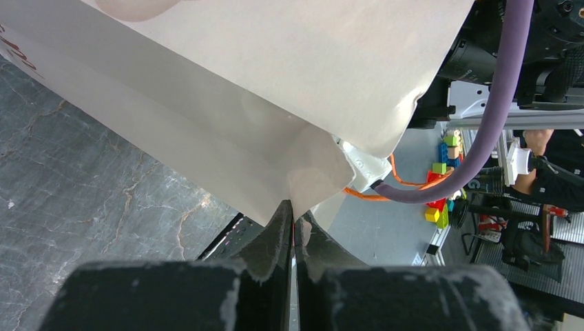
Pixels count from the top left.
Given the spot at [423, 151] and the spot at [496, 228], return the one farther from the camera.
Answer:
The spot at [496, 228]
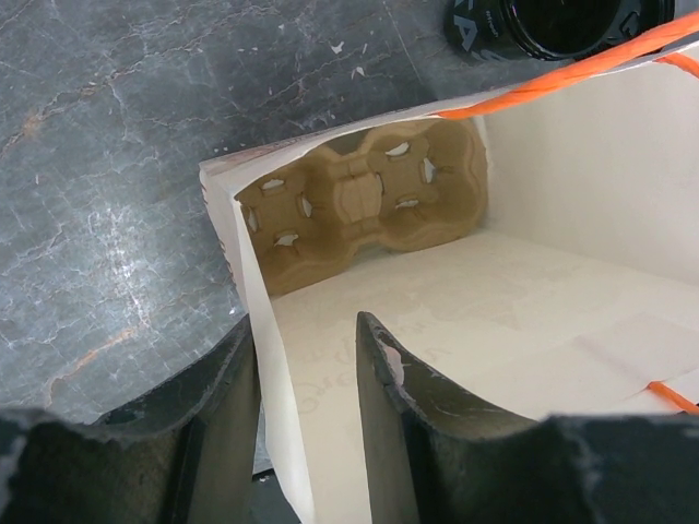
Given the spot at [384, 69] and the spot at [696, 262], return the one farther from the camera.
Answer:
The spot at [384, 69]
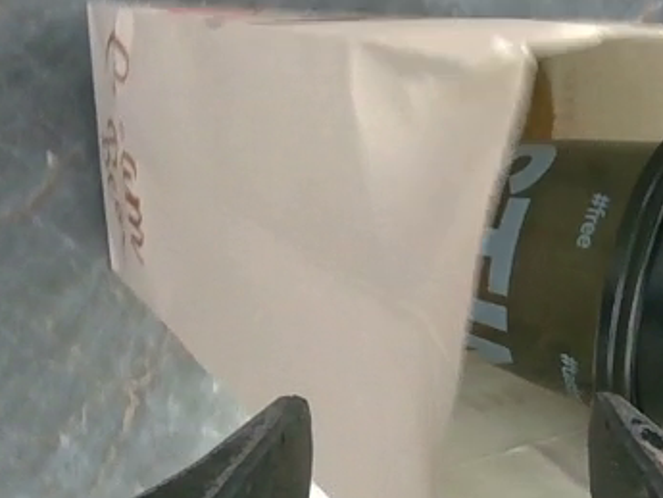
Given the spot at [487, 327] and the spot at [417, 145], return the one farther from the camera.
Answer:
The spot at [487, 327]
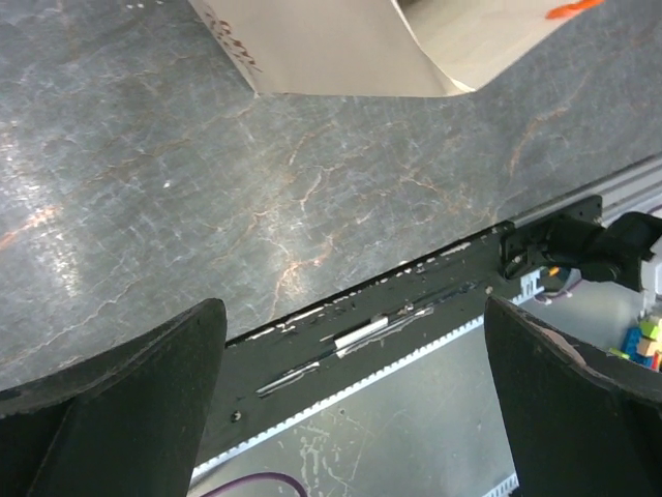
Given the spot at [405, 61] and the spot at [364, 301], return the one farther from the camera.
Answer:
The spot at [364, 301]
